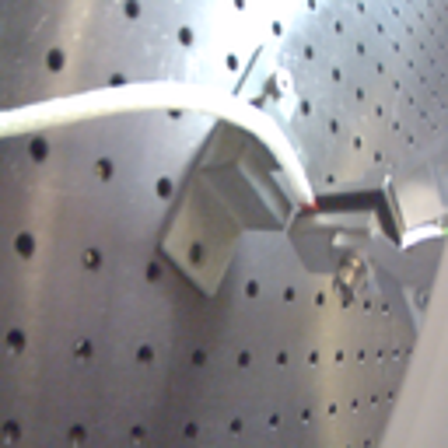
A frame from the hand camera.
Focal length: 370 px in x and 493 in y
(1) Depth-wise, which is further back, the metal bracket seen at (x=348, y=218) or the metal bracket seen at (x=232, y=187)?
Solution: the metal bracket seen at (x=232, y=187)
